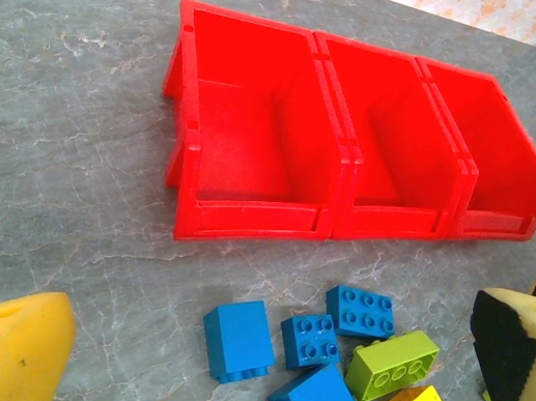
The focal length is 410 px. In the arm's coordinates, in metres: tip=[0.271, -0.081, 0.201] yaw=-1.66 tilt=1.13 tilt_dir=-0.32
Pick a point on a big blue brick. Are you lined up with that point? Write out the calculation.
Big blue brick: at (238, 340)
Spot straight below the gripper: (134, 396)
Error right in the picture ≈ 0.053 m
Error up in the picture ≈ 0.029 m
Picture right, in the arm's axes = (cos(yaw), sin(yaw)) = (cos(-1.66), sin(-1.66)) = (-0.089, -0.996)
Picture up, in the arm's axes = (-sin(yaw), cos(yaw)) = (0.996, -0.089)
Move = error right · picture right + error up · picture up = 0.053 · (-0.089, -0.996) + 0.029 · (0.996, -0.089) = (0.024, -0.055) m
Goal = tip + move = (0.271, -0.081) + (0.024, -0.055) = (0.295, -0.136) m
Length of the move = √(0.024² + (-0.055)²) = 0.060 m
Lined up (within 0.02 m)? 0.060 ≥ 0.02, so no
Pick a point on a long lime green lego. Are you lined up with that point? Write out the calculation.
Long lime green lego: at (384, 367)
Spot straight below the gripper: (134, 396)
Error right in the picture ≈ 0.153 m
Error up in the picture ≈ 0.019 m
Picture right, in the arm's axes = (cos(yaw), sin(yaw)) = (cos(-1.66), sin(-1.66)) = (-0.089, -0.996)
Picture up, in the arm's axes = (-sin(yaw), cos(yaw)) = (0.996, -0.089)
Move = error right · picture right + error up · picture up = 0.153 · (-0.089, -0.996) + 0.019 · (0.996, -0.089) = (0.005, -0.154) m
Goal = tip + move = (0.271, -0.081) + (0.005, -0.154) = (0.276, -0.235) m
Length of the move = √(0.005² + (-0.154)²) = 0.154 m
Lined up (within 0.02 m)? 0.154 ≥ 0.02, so no
